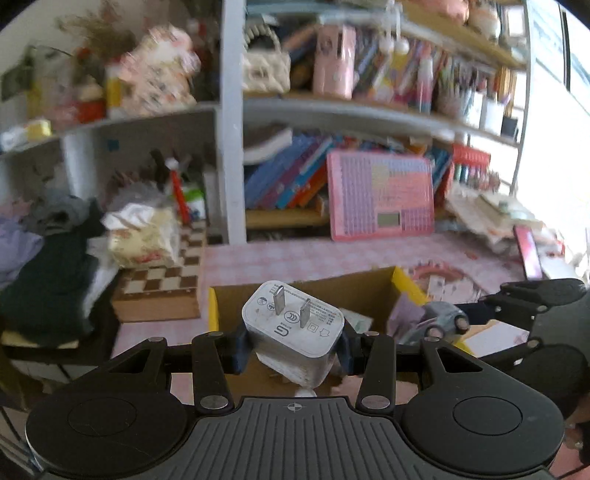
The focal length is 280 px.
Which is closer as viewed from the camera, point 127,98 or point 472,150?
point 127,98

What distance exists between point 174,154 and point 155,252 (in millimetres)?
371

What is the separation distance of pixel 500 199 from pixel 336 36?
2.111 feet

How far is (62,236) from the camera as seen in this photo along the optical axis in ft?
1.22

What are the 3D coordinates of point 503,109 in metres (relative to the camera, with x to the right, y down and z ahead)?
(0.641, -0.450, 0.583)

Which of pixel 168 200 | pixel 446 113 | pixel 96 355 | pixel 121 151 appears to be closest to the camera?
pixel 96 355

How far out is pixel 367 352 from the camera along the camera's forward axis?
0.10m

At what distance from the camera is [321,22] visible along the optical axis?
0.44 metres

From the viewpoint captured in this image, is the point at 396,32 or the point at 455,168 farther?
the point at 455,168

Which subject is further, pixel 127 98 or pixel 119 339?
pixel 127 98

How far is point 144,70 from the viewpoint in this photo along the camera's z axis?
371 millimetres

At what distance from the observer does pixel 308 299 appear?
0.12 meters

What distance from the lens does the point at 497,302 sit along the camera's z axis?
0.543ft

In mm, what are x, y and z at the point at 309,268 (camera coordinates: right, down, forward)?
(26, 27, 547)

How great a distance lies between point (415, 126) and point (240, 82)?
25.08 inches

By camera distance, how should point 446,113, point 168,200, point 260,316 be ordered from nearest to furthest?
point 260,316
point 168,200
point 446,113

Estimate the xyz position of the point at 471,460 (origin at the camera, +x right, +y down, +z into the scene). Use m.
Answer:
(0.035, 0.041, 0.035)

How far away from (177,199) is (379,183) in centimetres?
48.1

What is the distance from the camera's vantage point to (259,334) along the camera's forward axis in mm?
112

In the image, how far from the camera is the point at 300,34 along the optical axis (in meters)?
0.46

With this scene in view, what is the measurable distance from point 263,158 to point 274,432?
0.59 metres

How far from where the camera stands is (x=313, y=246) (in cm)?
62.4

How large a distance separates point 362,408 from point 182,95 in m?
0.56
